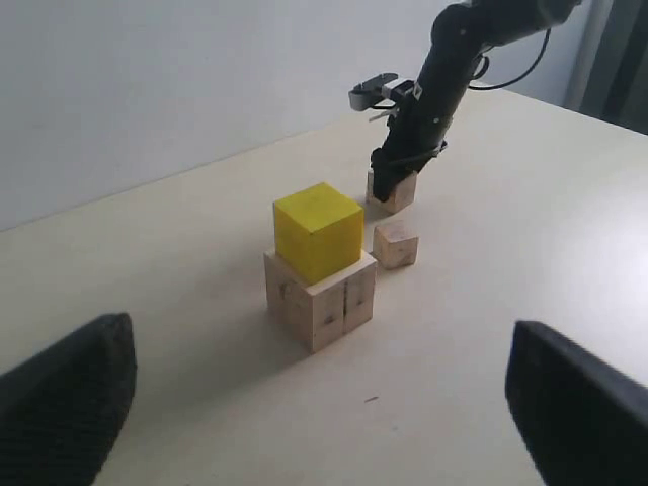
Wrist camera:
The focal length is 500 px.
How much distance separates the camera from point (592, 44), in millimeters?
Estimated at 1305 millimeters.
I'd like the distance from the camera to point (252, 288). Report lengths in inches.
Maybe 22.1 inches.
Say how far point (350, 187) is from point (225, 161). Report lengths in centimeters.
approx 21.5 centimeters
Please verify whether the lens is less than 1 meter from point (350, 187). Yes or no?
yes
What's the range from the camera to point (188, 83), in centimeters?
Point (188, 83) sits about 71.5 centimeters away.
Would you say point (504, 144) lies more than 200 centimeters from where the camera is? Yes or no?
no
